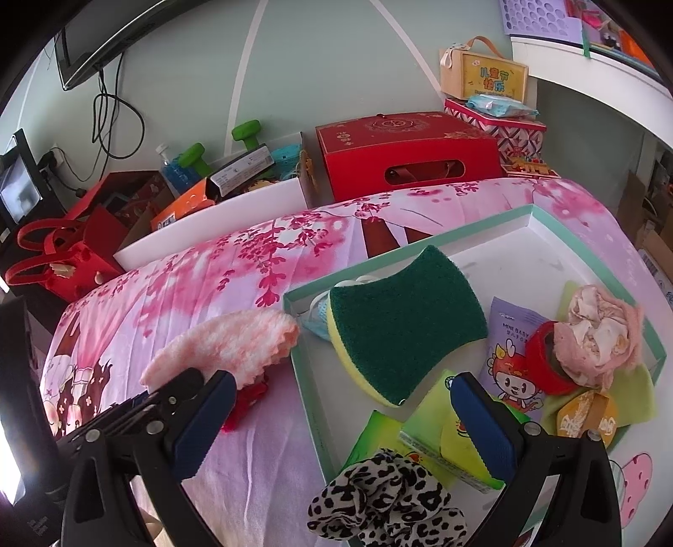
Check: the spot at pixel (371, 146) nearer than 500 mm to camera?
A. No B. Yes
B
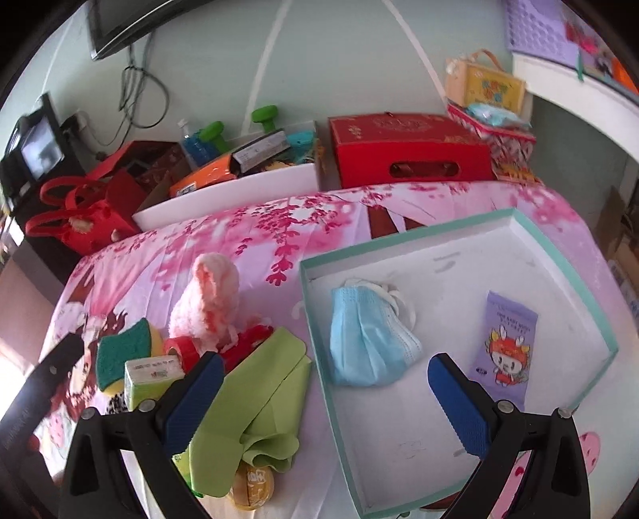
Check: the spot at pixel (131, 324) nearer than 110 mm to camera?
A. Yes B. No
B
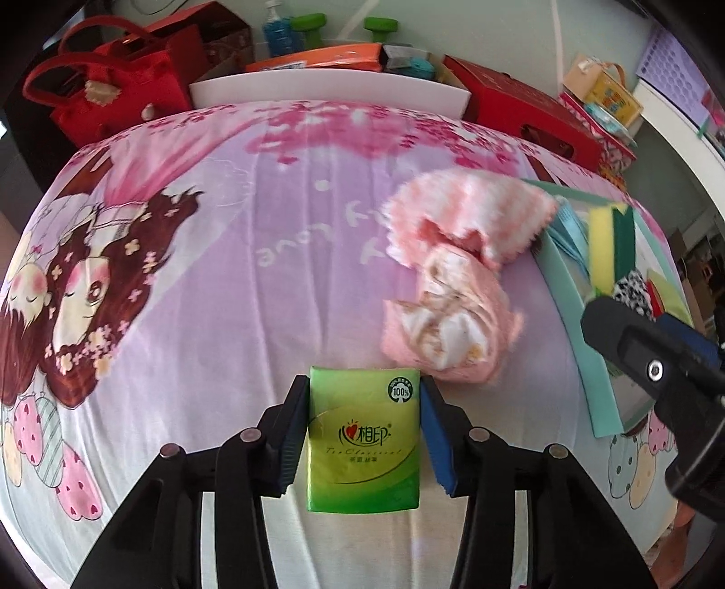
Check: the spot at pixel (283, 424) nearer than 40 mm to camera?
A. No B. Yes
A
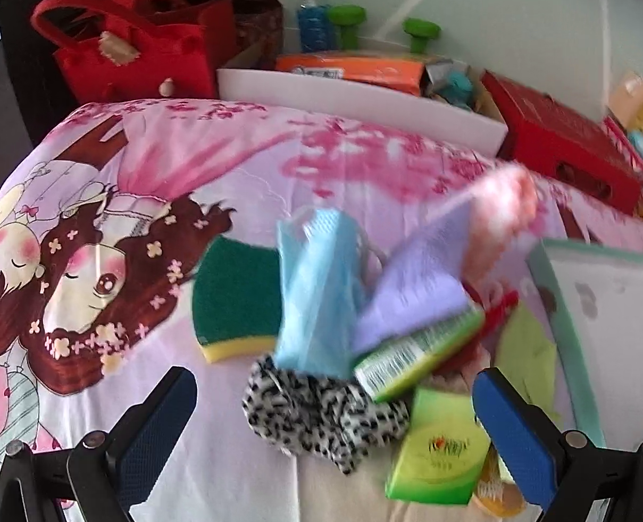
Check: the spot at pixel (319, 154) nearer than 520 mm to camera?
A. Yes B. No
A
